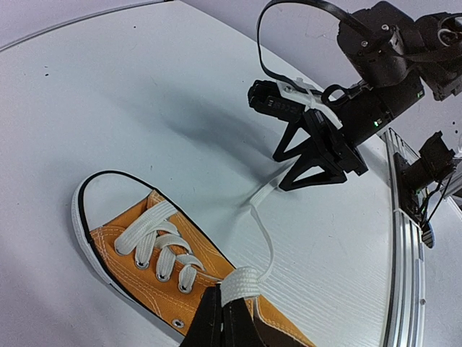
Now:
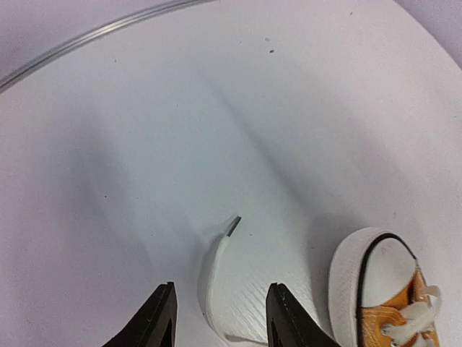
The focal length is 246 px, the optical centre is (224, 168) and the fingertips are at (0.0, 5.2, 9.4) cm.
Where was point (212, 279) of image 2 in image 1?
out of view
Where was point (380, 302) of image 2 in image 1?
[101, 223]
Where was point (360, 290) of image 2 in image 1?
[84, 219]
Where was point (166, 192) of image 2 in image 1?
out of view
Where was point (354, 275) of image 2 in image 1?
[76, 209]
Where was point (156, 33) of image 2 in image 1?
out of view
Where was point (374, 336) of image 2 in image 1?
[111, 257]
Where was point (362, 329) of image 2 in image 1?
[99, 253]
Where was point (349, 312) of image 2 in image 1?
[83, 239]
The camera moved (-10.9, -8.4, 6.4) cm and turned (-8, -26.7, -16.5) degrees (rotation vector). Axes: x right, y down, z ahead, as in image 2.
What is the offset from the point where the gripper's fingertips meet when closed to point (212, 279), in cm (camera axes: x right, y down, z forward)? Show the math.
Match in image 1: out of view, so can't triangulate
Estimated depth ≈ 15.3 cm
Right of the camera ≈ -0.9 cm
Down from the camera ≈ 7.4 cm
From the fingertips = (right, down, depth) − fingertips = (-0.9, 7.4, 15.3) − (0.0, 5.2, 9.4) = (-0.9, 2.2, 5.9) cm
Would closing now pinch that exact spot? no
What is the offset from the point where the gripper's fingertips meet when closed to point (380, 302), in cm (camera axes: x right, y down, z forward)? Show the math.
Match in image 1: (101, 223)
Lens distortion: too large to triangulate
Estimated depth ≈ 11.8 cm
Right of the camera ≈ 9.8 cm
Down from the camera ≈ 8.4 cm
From the fingertips = (right, down, depth) − fingertips = (9.8, 8.4, 11.8) − (0.0, 5.2, 9.4) = (9.8, 3.2, 2.4) cm
Would closing now pinch that exact spot? no
